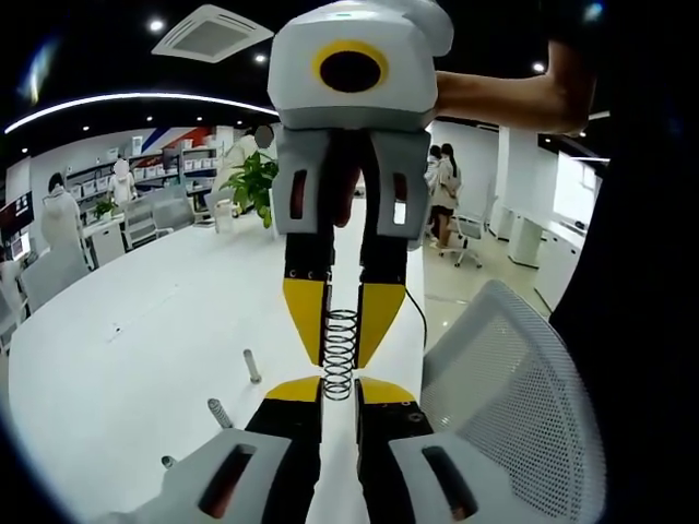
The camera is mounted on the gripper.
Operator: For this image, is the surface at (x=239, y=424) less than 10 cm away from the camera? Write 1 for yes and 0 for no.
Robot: 0
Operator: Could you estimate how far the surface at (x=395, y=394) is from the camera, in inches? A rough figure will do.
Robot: Approximately 3 in.
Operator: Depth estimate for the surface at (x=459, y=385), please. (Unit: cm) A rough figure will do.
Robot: Approximately 26 cm.
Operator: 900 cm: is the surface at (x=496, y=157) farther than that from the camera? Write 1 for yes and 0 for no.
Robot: 0
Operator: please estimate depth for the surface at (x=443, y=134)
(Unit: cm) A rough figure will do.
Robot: Approximately 432 cm.
